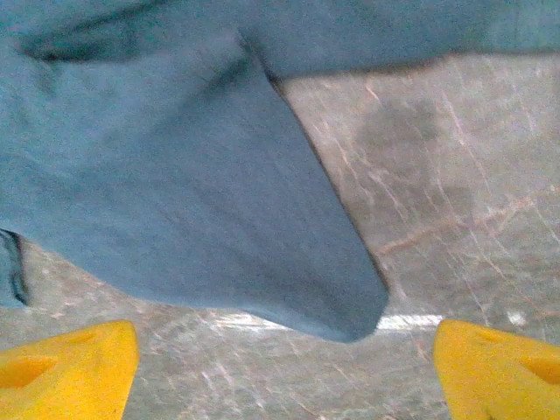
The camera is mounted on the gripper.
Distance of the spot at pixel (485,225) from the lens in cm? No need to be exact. 14 cm.
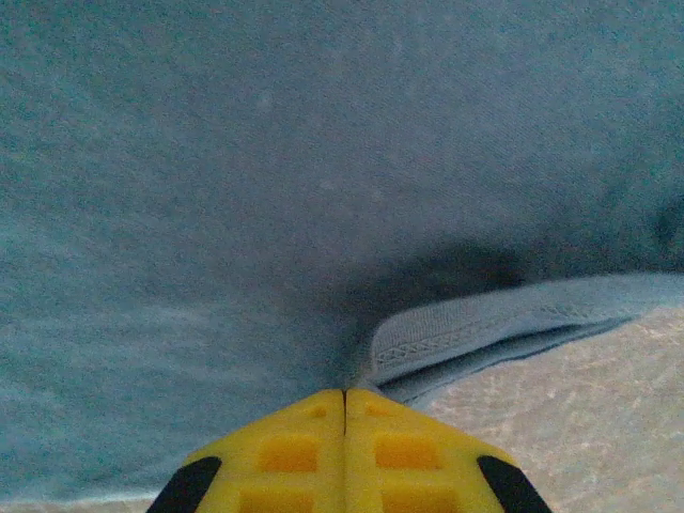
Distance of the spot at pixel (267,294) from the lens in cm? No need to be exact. 11 cm.
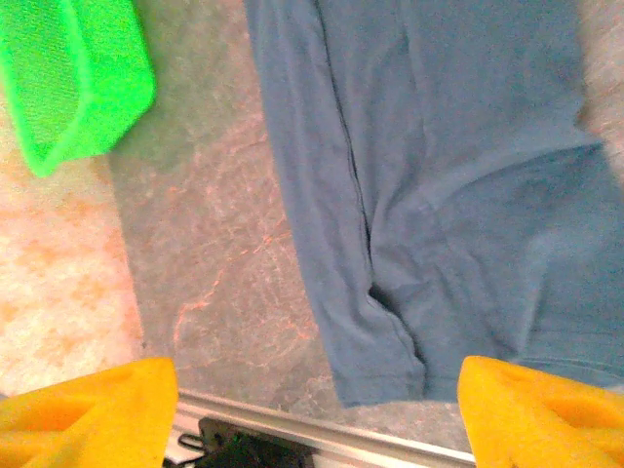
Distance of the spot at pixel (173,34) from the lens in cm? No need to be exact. 44 cm.
